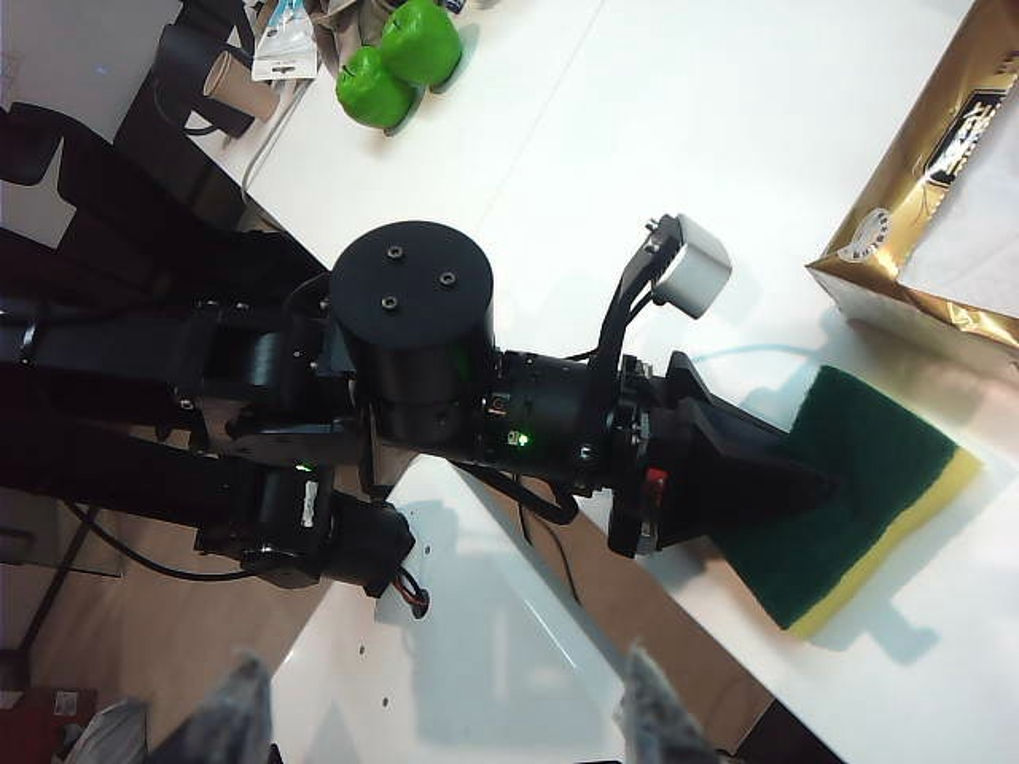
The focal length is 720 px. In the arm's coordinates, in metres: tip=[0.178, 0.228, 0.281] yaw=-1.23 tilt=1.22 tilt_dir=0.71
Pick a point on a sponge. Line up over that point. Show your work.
Sponge: pixel (804, 561)
Where the gripper would land: (1006, 750)
Offset right in the image ≈ -0.050 m
Offset up in the image ≈ 0.072 m
Image right, in the arm's axes = (cos(yaw), sin(yaw)) = (cos(-1.23), sin(-1.23)) = (0.334, -0.942)
Image up, in the arm's axes = (-sin(yaw), cos(yaw)) = (0.942, 0.334)
Move = offset right × image right + offset up × image up = -0.050 × (0.334, -0.942) + 0.072 × (0.942, 0.334) = (0.051, 0.071) m
New position = tip + move = (0.178, 0.228) + (0.051, 0.071) = (0.229, 0.299) m
Distance to move = √(0.051² + 0.071²) = 0.087 m
Lined up before the move (within 0.02 m)? 0.087 ≥ 0.02, so no
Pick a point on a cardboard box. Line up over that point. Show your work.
Cardboard box: pixel (894, 226)
Where the gripper would land: (1006, 750)
Offset right in the image ≈ 0.027 m (measured in the arm's xy plane; from this camera angle, the point appears left of the landing spot)
Offset up in the image ≈ 0.180 m
Image right, in the arm's axes = (cos(yaw), sin(yaw)) = (cos(-1.23), sin(-1.23)) = (0.334, -0.942)
Image up, in the arm's axes = (-sin(yaw), cos(yaw)) = (0.942, 0.334)
Move = offset right × image right + offset up × image up = 0.027 × (0.334, -0.942) + 0.180 × (0.942, 0.334) = (0.179, 0.035) m
New position = tip + move = (0.178, 0.228) + (0.179, 0.035) = (0.357, 0.263) m
Distance to move = √(0.179² + 0.035²) = 0.182 m
Lined up before the move (within 0.02 m)? 0.182 ≥ 0.02, so no
